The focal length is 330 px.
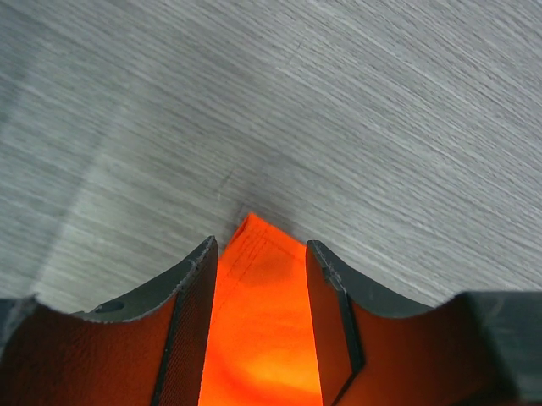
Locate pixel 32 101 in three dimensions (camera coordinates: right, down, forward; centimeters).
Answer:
(-10.4, -4.5, 14.3)

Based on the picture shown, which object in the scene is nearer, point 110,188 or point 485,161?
point 110,188

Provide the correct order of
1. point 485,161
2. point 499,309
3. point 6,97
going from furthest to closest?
1. point 485,161
2. point 6,97
3. point 499,309

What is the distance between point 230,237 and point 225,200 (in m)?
0.018

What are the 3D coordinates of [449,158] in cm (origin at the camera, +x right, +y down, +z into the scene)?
(9.8, -2.6, 18.2)

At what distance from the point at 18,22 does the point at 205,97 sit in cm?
8.2

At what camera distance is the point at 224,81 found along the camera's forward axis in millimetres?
157

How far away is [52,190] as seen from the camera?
14.9cm

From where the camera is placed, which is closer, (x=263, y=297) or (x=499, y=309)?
(x=499, y=309)

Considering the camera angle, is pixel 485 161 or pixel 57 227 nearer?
pixel 57 227

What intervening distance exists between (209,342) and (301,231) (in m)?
0.074

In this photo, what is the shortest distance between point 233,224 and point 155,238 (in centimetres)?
3.8

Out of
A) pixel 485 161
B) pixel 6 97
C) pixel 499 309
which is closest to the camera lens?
pixel 499 309

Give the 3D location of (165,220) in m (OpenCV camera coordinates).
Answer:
(-0.051, 0.007, 0.159)

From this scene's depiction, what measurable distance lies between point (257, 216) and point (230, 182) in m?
0.022

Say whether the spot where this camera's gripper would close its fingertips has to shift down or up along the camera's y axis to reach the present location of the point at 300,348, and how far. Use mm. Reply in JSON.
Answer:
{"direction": "down", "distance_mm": 58}

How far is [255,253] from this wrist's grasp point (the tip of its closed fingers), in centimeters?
2.0

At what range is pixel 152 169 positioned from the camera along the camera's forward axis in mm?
155

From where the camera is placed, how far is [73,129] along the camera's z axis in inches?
5.81

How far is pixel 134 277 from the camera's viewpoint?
15.9 cm

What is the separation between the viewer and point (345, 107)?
6.63 inches

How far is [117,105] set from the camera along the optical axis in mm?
150

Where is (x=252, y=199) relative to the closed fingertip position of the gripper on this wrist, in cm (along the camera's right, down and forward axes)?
(-0.6, -2.1, 1.6)

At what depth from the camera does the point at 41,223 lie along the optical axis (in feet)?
0.490

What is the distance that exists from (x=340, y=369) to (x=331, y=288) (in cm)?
2.0

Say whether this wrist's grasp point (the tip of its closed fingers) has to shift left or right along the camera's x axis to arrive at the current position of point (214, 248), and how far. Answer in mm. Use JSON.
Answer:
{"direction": "left", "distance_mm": 19}

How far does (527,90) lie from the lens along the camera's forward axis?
18.6cm
